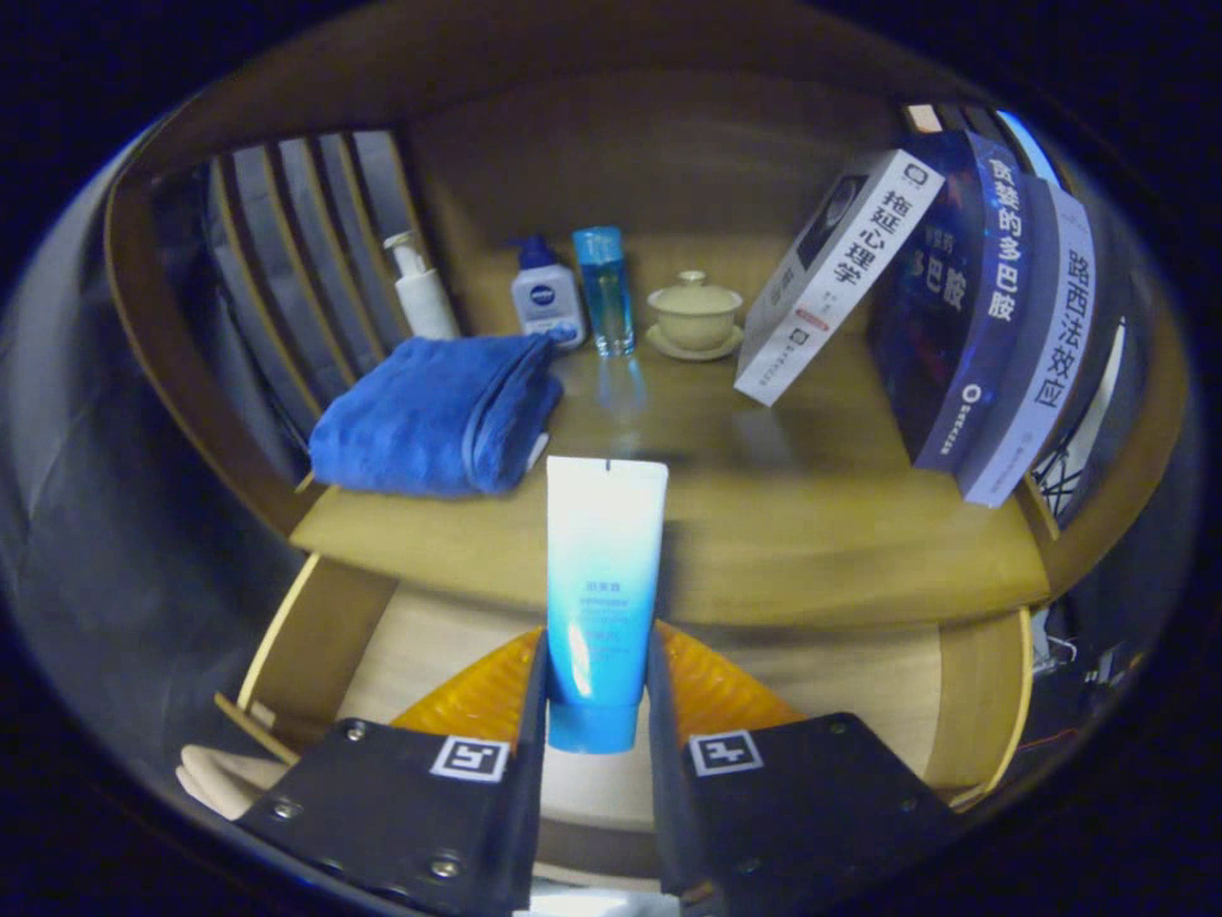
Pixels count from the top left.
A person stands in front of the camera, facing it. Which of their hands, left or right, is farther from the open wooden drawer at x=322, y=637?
left
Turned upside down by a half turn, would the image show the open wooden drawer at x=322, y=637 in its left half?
no
